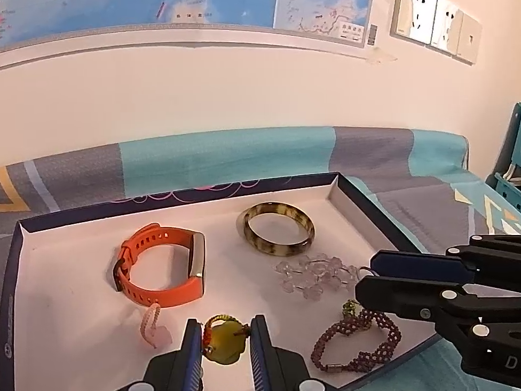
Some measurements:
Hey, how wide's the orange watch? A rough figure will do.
~60 mm.

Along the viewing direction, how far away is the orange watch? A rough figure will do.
~241 mm.

